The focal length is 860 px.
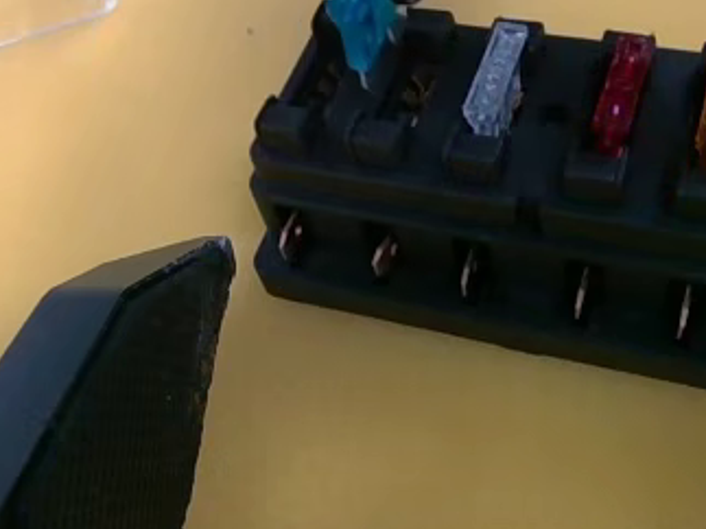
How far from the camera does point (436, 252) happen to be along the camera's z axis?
14.1 cm

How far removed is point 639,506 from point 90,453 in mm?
83

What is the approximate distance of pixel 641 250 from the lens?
0.401ft

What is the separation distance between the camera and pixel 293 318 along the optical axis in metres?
0.156

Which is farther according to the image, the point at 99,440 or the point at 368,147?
the point at 368,147

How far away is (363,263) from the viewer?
148 millimetres

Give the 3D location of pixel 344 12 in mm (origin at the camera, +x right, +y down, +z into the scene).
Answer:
(-1, -38, 128)

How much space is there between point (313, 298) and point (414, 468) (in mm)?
35

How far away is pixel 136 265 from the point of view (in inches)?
3.52

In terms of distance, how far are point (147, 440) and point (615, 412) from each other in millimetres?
79

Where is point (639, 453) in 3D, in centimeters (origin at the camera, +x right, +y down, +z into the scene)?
(4.3, 2.8, 12.8)

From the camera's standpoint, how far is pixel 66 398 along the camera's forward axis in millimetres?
68

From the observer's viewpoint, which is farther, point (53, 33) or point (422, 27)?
point (53, 33)

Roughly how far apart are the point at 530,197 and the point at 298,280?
0.045 m

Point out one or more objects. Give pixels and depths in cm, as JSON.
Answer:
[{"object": "teal fuse", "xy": [359, 25], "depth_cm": 12.9}]

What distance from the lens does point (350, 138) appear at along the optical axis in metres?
0.132

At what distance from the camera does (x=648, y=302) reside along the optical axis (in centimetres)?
13.2
